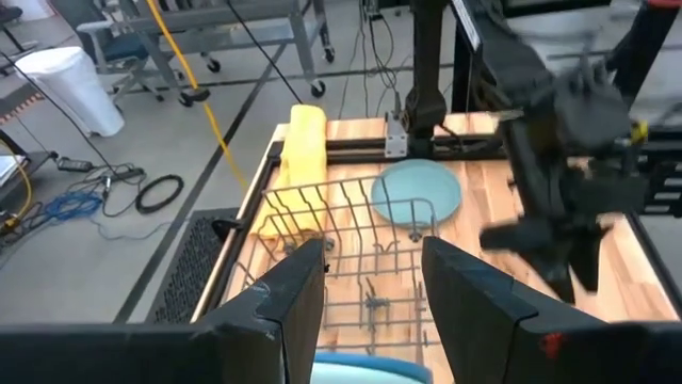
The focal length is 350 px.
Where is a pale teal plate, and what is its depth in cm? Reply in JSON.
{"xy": [420, 181], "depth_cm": 77.7}
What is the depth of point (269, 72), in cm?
332.2
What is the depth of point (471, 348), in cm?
7.5
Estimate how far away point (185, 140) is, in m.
2.676
